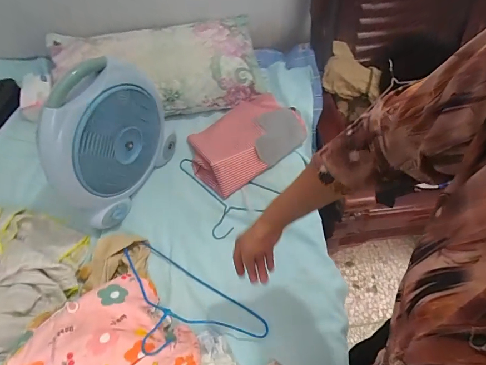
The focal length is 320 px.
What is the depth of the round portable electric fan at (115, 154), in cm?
75.5
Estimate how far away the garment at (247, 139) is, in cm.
95.6
